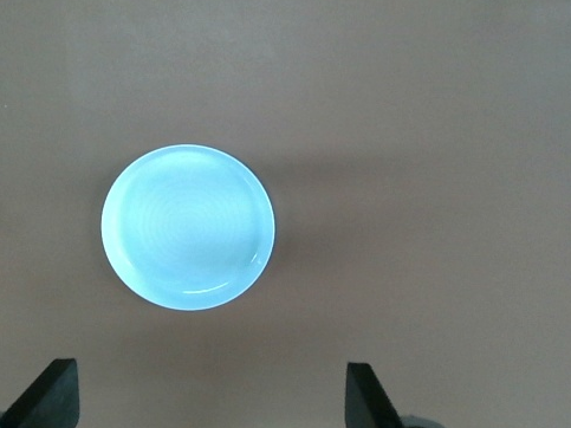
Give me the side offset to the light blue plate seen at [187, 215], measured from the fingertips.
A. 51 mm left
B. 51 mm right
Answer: A.
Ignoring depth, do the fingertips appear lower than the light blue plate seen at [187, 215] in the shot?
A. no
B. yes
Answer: B.
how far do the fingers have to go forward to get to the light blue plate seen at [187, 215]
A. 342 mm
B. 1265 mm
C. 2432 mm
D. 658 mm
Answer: A.
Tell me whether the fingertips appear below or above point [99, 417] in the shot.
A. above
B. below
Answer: A.
